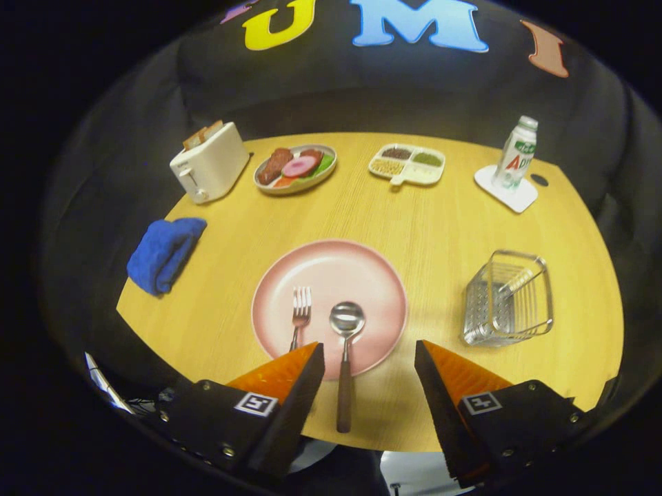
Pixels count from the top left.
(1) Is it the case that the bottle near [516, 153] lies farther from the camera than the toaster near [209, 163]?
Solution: no
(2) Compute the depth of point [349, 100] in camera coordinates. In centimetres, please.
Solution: 50.5
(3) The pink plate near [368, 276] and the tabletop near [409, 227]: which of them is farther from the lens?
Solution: tabletop
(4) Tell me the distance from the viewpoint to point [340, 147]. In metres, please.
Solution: 0.570
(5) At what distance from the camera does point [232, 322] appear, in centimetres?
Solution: 29.9
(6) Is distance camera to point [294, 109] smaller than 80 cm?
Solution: yes
